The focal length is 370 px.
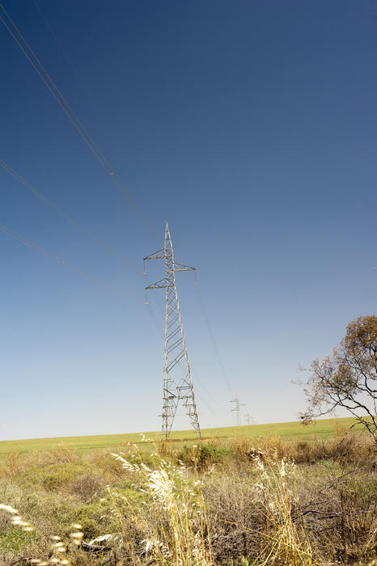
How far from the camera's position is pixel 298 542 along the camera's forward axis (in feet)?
16.9

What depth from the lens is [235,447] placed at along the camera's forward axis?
71.7 feet

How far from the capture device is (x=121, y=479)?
15.0 m

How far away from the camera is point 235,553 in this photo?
5.77 meters

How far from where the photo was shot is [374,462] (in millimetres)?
13844

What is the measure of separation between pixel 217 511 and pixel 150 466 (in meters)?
12.4

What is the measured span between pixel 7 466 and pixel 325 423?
6318 cm

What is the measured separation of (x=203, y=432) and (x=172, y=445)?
49572 millimetres

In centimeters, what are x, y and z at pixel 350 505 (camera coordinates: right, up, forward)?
(305, -420, 688)

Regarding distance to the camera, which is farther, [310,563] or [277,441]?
[277,441]

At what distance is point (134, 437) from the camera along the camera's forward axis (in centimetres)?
7900

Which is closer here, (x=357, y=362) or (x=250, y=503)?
(x=250, y=503)

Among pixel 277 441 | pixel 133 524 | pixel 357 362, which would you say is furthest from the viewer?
pixel 277 441

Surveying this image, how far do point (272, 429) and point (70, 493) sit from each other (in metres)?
51.3

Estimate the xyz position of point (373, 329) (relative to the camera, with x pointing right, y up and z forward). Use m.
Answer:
(7.13, -1.79, 14.09)

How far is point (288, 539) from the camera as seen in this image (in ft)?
13.4

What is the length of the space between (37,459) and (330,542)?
19.6m

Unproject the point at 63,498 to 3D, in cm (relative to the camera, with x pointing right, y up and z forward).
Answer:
(-378, -651, 1104)

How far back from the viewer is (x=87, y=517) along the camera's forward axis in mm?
8859

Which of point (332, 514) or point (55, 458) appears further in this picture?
point (55, 458)

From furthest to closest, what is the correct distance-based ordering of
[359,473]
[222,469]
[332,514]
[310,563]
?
[222,469]
[359,473]
[332,514]
[310,563]

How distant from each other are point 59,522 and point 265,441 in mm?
14287

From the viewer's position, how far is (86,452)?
39.1m
